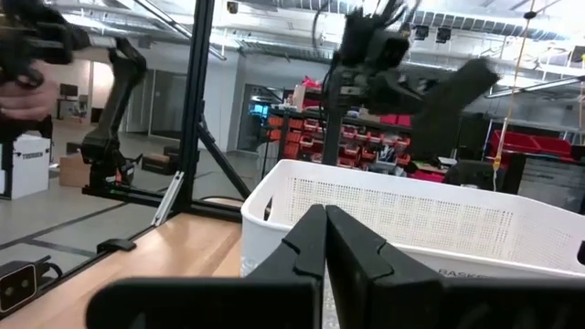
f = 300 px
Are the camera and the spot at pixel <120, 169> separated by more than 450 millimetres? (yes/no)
yes
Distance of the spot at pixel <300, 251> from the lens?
69 millimetres
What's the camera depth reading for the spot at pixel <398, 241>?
437 millimetres
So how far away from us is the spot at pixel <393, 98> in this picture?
391 millimetres
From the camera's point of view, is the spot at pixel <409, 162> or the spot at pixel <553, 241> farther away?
the spot at pixel <409, 162>
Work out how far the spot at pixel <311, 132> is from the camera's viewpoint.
2269 millimetres
